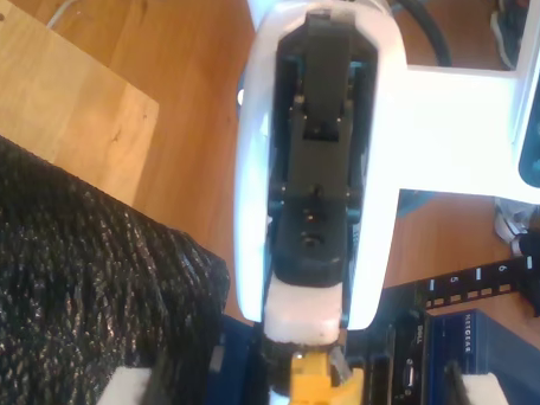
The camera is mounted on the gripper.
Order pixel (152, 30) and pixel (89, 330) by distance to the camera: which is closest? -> The closer one is pixel (89, 330).
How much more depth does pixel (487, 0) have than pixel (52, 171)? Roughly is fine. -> Pixel (487, 0) is farther by 3071 mm.
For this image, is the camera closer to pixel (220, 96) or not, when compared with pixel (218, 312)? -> No.
